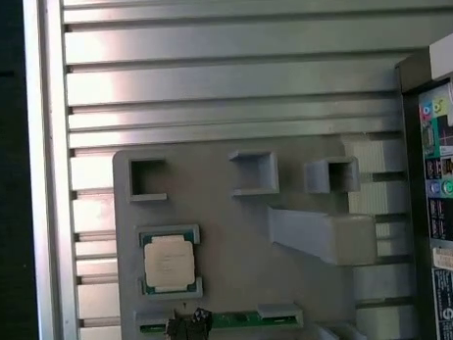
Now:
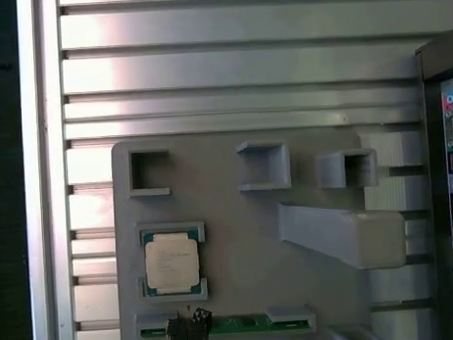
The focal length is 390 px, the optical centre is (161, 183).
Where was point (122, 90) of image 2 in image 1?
[123, 102]
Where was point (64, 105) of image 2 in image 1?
[68, 116]
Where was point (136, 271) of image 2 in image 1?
[136, 271]
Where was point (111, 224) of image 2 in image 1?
[112, 227]
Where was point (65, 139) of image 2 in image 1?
[69, 148]
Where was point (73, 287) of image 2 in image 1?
[76, 286]
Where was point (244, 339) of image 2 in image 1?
[237, 334]
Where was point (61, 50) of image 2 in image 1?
[65, 64]
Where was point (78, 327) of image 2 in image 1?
[82, 324]
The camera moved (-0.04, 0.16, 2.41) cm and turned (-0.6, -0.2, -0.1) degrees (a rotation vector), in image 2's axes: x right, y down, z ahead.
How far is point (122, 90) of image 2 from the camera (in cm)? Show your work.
Same point in image 1: (123, 102)
Lens distortion: small
Corrected for the turn = (123, 102) rotated by (0.6, 0.2, 0.1) degrees = (124, 98)
Parallax in y = 98 - 90 = 8 px, too small to triangulate
Estimated depth ≈ 34.2 cm
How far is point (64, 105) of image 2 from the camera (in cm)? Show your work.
Same point in image 1: (68, 116)
Lens distortion: small
Corrected for the turn = (68, 116) rotated by (0.6, 0.2, 0.1) degrees = (69, 112)
Parallax in y = 112 - 105 = 7 px, too small to triangulate
Estimated depth ≈ 34.3 cm
